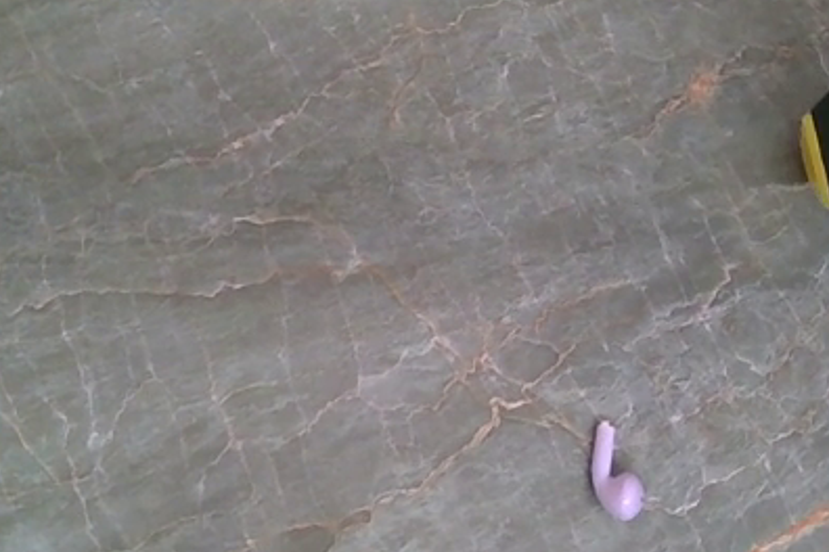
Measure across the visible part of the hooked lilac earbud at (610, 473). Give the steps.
True size: about 2.7 cm
Edges: (595, 441), (631, 517)
Apparent size = sqrt((631 - 595)^2 + (517 - 441)^2) = 84 px
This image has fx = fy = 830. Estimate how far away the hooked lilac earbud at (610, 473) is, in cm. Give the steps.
Distance from the camera = focal length * true size / apparent size = 830 * 2.7 / 84 = 26.7 cm
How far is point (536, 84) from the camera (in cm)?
29.9
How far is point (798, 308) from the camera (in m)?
0.314
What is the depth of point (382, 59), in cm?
28.5
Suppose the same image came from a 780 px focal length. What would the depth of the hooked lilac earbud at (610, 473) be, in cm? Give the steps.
Distance from the camera = focal length * true size / apparent size = 780 * 2.7 / 84 = 25.1 cm
